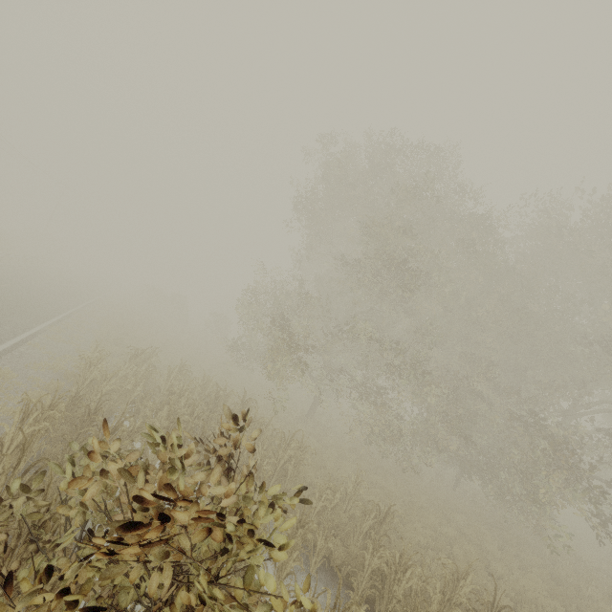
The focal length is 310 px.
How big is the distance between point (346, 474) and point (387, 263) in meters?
8.90

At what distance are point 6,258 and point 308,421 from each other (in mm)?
33962

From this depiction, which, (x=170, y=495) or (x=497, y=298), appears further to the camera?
(x=497, y=298)

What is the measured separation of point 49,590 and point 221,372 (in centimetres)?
1887

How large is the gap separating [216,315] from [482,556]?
30.2m

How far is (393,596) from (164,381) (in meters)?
9.66

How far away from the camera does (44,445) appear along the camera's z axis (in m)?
5.99

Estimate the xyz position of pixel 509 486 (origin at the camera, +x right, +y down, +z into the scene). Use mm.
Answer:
(10060, 8923, 15148)

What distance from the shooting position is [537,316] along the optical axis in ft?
50.5

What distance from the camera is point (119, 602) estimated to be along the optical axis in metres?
2.79

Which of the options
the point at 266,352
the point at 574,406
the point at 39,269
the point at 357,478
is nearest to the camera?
the point at 357,478

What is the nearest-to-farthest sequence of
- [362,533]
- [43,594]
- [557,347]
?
[43,594] → [362,533] → [557,347]

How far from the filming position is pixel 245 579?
7.39ft

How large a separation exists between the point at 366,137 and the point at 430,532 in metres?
19.6

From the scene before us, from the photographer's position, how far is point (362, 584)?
6.92 m

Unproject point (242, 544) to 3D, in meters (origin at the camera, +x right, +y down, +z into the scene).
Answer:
(-0.55, 2.06, 2.64)

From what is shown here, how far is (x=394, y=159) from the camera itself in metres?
16.1

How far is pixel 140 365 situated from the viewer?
1185 cm

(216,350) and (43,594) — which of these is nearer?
(43,594)

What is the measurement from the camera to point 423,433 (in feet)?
51.5

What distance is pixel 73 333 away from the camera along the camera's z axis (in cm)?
1630

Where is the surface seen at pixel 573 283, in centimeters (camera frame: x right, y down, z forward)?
(1670, -140, 1912)

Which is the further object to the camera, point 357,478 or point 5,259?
point 5,259
